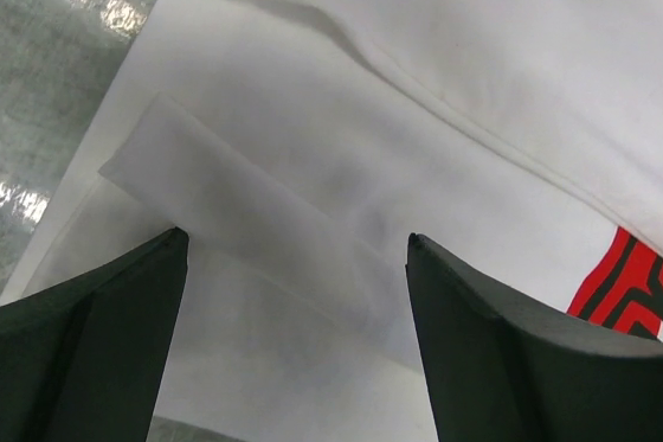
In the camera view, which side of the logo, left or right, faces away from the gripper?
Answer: right
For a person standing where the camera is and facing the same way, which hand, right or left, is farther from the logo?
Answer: left
